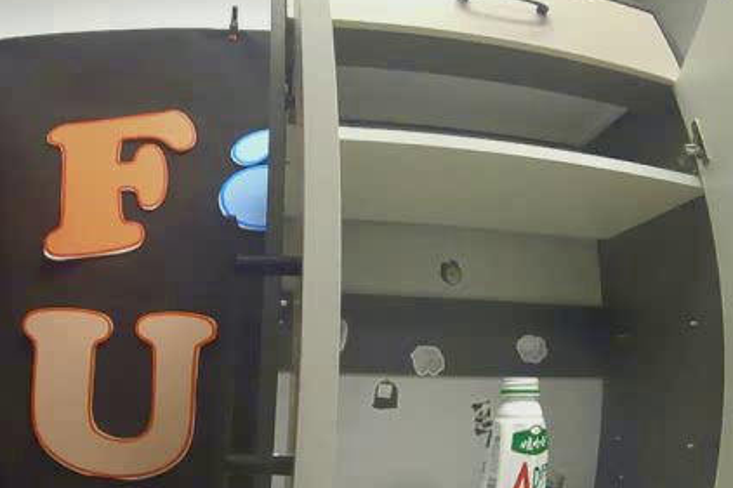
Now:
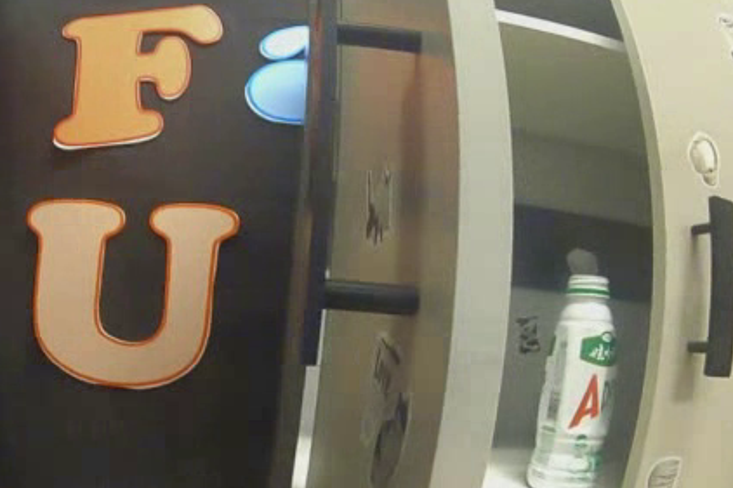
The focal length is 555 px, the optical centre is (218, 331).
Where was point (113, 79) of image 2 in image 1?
[97, 188]
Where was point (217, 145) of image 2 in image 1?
[194, 253]
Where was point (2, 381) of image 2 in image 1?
[4, 472]
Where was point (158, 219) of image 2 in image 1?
[143, 327]
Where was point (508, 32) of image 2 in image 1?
[448, 157]
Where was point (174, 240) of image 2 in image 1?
[158, 346]
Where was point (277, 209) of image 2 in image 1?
[249, 310]
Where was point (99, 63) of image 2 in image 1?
[83, 172]
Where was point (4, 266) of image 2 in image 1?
[1, 367]
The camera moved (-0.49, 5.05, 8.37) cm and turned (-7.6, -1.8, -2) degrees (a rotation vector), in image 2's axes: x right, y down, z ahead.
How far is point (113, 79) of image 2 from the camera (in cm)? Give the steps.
Match in image 1: (97, 188)
Lens distortion: too large to triangulate
Estimated depth ~ 80.7 cm
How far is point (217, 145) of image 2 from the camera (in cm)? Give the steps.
Match in image 1: (194, 253)
Lens distortion: too large to triangulate
Estimated depth ~ 79.8 cm
